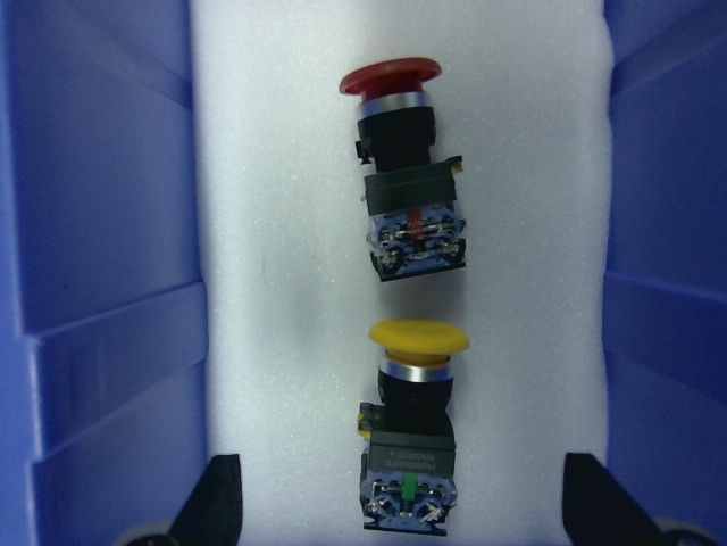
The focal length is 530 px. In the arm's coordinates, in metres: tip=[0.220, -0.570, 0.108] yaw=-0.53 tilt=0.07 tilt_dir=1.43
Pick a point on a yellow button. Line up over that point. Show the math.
Yellow button: pixel (415, 336)
Going straight down, the gripper lands at: (403, 421)
Gap right in the picture ≈ 0.005 m
Gap up in the picture ≈ 0.032 m
Picture right, in the arm's axes = (cos(yaw), sin(yaw)) = (cos(-0.53), sin(-0.53)) = (0.863, -0.506)
Picture up, in the arm's axes = (-sin(yaw), cos(yaw)) = (0.506, 0.863)
Move = gap right × picture right + gap up × picture up = 0.005 × (0.863, -0.506) + 0.032 × (0.506, 0.863) = (0.021, 0.025) m
New position = tip + move = (0.220, -0.570) + (0.021, 0.025) = (0.241, -0.545) m
Distance to move = √(0.021² + 0.025²) = 0.033 m
Lined up before moving (within 0.02 m)? 0.033 ≥ 0.02, so no
